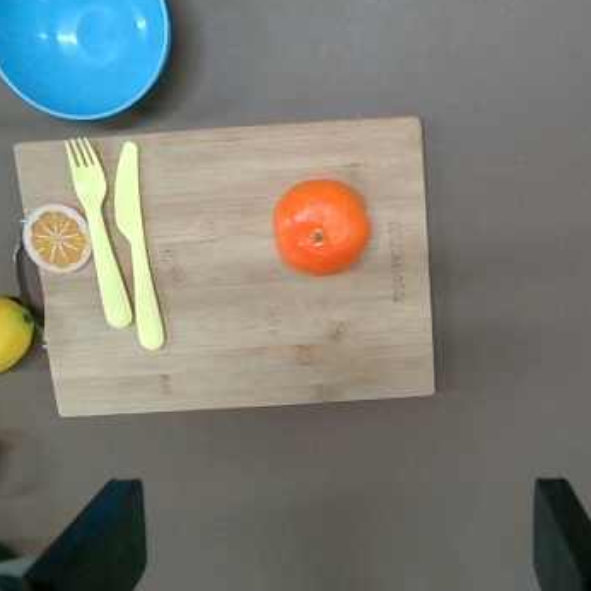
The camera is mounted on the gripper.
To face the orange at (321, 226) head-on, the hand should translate 36 mm left and 46 mm up.
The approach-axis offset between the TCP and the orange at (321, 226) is 334 mm.
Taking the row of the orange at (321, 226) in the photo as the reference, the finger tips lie below it.
